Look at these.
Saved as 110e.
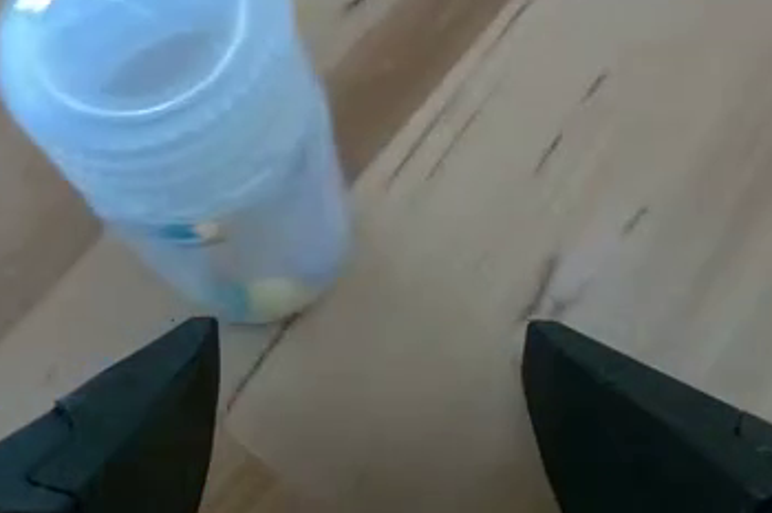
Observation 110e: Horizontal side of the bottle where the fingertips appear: right
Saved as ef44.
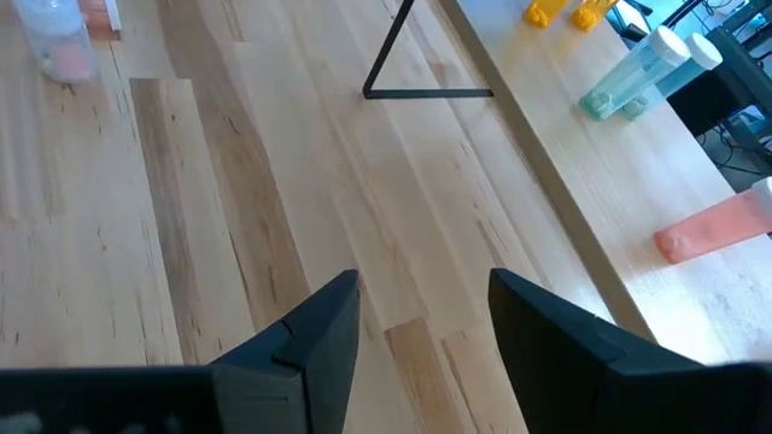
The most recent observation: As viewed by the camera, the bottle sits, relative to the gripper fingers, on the right.
